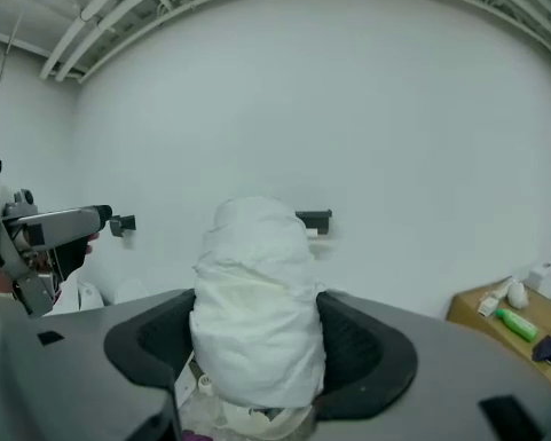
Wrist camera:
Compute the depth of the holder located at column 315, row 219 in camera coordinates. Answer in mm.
I'd estimate 643 millimeters.
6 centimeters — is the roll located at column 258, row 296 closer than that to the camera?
No
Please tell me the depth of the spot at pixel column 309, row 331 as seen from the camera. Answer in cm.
Approximately 9.3 centimeters.
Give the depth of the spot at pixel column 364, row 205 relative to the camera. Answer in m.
0.684 meters from the camera.
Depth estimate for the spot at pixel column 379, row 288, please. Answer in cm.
Roughly 72.7 centimeters from the viewpoint.
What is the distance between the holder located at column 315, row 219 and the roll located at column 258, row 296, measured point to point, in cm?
I get 57.6 centimeters.
